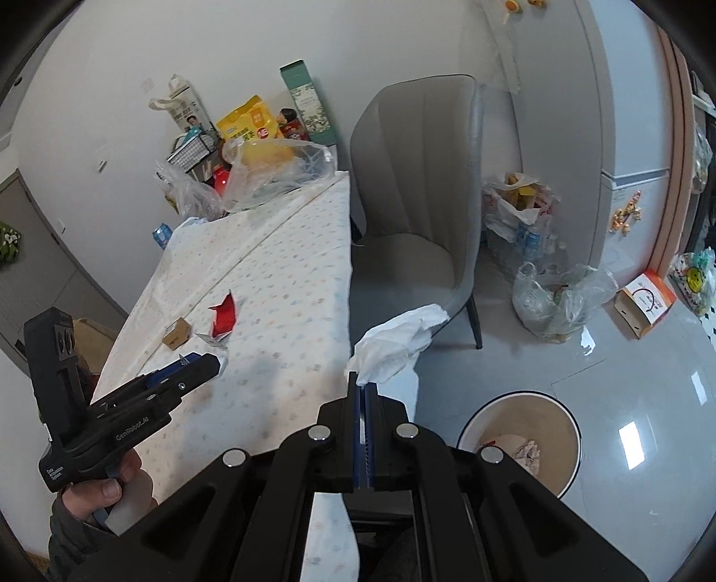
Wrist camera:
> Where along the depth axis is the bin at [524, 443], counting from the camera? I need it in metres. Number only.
0.521
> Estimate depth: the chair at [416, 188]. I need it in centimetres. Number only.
70.3
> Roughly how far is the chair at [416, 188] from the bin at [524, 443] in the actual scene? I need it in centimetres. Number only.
72.9
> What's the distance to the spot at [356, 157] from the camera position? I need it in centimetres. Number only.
74.6
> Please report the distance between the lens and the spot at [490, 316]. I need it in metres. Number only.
1.023
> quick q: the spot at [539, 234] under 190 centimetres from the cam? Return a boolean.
True
